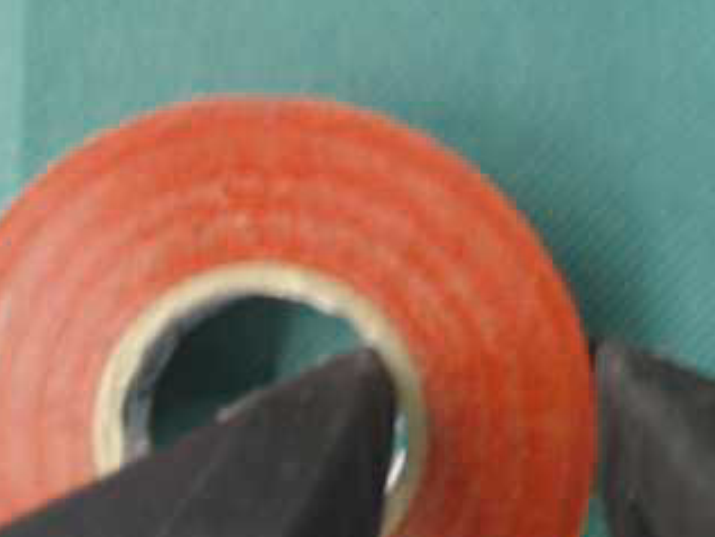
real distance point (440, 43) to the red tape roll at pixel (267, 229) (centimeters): 3.8
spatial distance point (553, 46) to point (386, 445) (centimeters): 5.8
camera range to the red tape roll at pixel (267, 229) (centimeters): 16.0
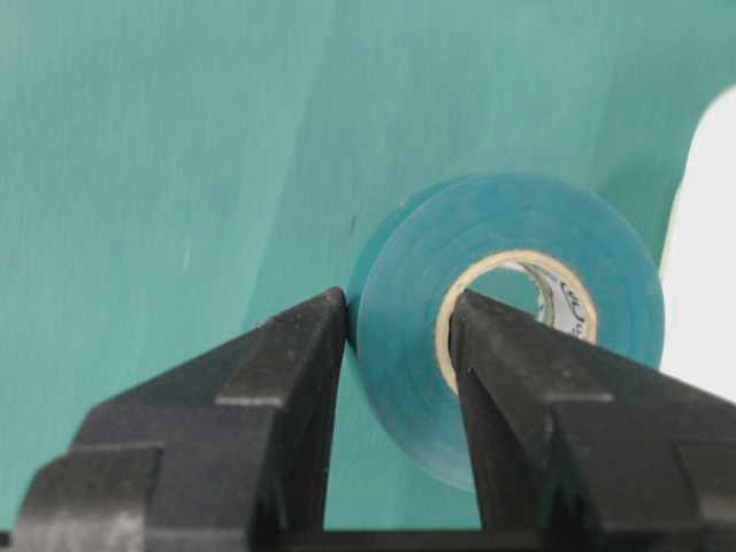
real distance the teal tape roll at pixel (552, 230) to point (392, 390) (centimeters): 5.0
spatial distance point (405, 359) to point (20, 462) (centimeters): 12.3
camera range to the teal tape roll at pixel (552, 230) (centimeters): 16.7
